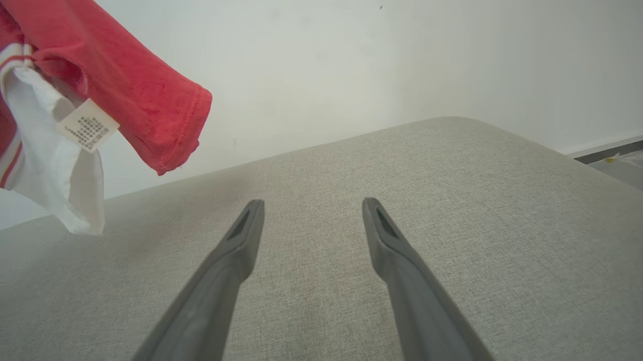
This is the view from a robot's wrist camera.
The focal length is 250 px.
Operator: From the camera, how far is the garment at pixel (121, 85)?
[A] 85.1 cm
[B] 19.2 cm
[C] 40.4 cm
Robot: B
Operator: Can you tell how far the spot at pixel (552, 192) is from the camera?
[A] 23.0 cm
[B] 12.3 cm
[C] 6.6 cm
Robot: A
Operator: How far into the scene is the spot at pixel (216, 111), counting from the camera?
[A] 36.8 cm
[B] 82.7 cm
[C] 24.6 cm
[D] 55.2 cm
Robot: D
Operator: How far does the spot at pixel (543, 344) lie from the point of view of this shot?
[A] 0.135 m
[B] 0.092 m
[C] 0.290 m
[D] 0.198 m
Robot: A
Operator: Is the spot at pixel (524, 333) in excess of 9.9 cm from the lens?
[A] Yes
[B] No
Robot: A
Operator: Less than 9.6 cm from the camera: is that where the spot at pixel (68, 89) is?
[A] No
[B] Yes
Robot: A
